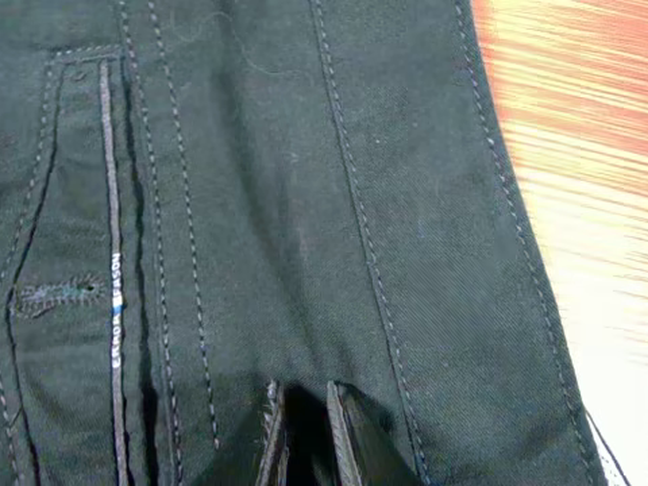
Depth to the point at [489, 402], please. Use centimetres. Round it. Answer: 10 cm
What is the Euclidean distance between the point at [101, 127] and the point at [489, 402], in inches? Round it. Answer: 5 in
